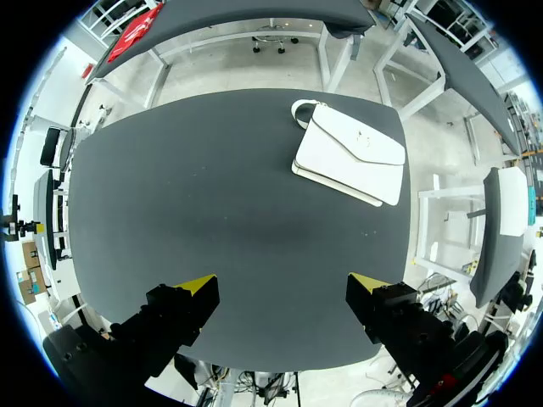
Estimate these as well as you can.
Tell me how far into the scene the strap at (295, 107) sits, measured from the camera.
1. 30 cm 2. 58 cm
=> 1
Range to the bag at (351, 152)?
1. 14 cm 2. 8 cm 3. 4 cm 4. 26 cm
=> 4
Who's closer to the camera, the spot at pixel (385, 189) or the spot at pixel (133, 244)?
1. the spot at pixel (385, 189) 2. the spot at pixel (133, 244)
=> 1
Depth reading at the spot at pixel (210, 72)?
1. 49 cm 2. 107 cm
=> 2
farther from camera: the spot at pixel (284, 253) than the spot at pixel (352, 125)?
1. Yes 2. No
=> 1
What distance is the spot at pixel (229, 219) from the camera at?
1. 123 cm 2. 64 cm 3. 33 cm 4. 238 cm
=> 3
